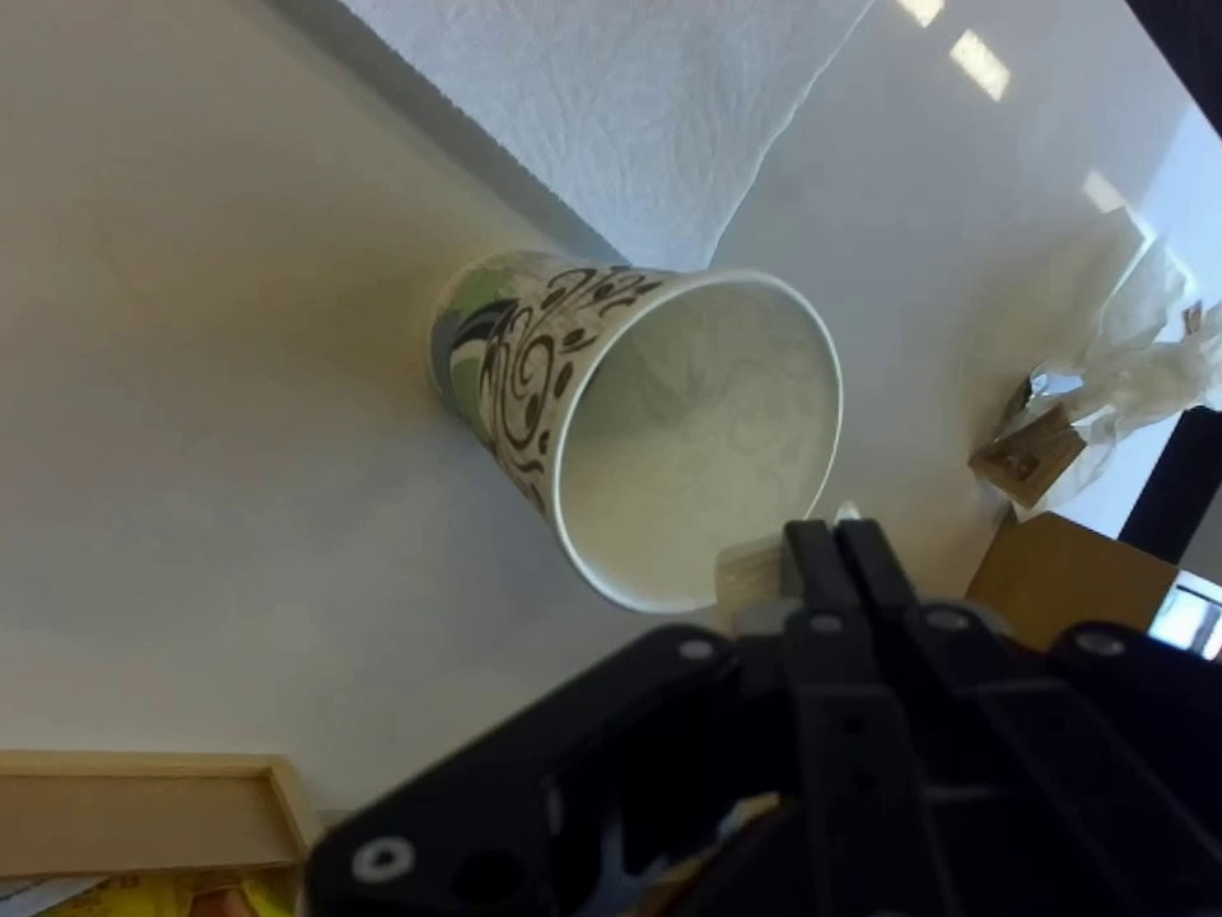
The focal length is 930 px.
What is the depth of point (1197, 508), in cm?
271.8
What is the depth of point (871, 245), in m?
0.40
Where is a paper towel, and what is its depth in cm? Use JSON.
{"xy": [637, 93], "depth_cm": 30.9}
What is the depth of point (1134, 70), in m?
0.46
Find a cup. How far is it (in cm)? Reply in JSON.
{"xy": [642, 383], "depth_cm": 31.7}
